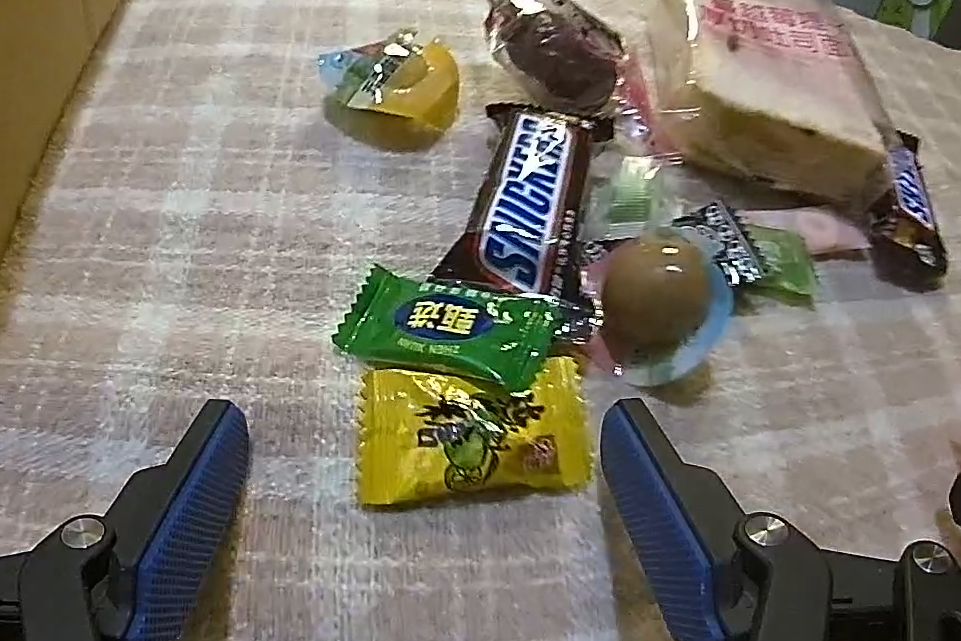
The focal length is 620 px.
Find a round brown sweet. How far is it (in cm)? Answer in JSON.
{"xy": [653, 293], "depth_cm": 13.4}
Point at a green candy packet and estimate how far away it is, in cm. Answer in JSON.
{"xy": [454, 327], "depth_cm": 13.2}
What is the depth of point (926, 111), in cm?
25.9
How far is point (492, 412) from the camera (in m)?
0.120
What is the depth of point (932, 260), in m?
0.168
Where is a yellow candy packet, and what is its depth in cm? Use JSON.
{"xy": [467, 430], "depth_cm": 11.8}
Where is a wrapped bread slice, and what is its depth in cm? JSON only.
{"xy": [767, 73], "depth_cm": 18.6}
